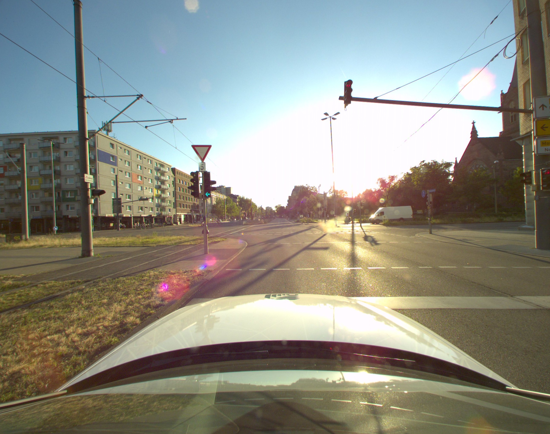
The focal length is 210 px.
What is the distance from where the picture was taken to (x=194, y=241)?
14071 mm

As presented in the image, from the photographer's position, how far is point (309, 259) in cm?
732

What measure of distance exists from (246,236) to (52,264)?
10872 mm

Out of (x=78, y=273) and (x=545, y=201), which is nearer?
(x=78, y=273)

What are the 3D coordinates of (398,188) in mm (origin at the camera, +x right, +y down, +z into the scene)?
(46459, -10625, 79882)

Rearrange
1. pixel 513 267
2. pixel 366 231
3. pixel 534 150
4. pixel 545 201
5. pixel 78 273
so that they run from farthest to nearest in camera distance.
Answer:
1. pixel 545 201
2. pixel 366 231
3. pixel 534 150
4. pixel 78 273
5. pixel 513 267

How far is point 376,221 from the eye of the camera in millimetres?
34374

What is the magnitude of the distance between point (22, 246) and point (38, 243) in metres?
0.90

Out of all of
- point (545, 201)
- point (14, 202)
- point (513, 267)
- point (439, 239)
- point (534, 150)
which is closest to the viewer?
point (513, 267)

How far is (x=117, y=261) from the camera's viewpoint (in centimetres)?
820

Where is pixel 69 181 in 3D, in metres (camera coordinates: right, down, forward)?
(-45.69, -7.40, 45.00)

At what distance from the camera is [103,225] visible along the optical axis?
4750 centimetres

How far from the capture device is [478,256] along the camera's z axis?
24.2 feet

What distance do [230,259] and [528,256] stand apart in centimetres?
1062

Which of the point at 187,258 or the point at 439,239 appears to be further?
the point at 439,239

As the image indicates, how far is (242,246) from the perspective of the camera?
35.3 feet

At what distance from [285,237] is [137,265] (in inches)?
372

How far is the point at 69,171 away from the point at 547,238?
6680cm

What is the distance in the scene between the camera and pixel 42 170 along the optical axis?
43350 millimetres

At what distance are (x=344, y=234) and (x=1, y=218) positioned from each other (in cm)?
6954

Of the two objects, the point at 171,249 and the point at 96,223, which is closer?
the point at 171,249

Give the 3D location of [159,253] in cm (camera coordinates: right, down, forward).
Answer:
(-549, 173, 950)

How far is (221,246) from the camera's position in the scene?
440 inches
